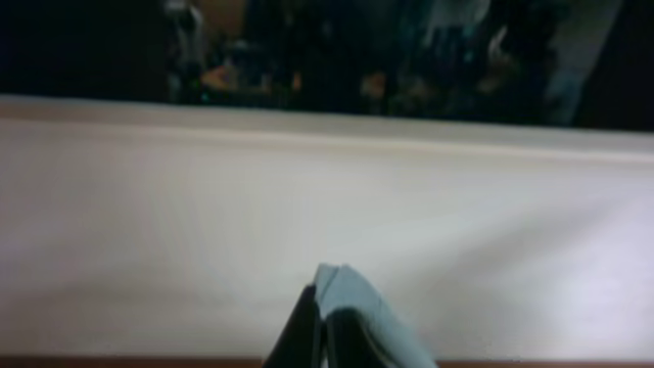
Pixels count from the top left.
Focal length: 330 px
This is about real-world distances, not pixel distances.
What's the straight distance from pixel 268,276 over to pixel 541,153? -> 38.1 centimeters
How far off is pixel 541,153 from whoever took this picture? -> 39.6 centimeters
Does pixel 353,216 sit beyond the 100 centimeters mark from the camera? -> no
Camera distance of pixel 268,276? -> 45.8 centimeters
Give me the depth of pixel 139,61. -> 35.7 centimeters
